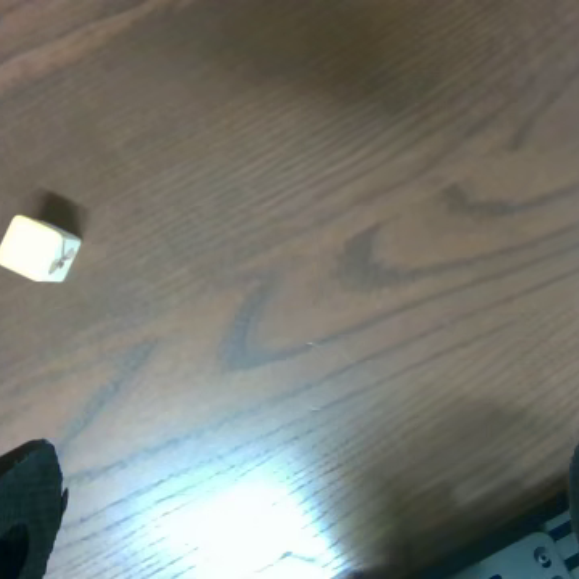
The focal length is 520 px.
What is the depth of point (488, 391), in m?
0.33
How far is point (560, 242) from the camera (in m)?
0.33
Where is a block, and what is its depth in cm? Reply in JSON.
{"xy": [39, 250], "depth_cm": 29.6}
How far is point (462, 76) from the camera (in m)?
0.33
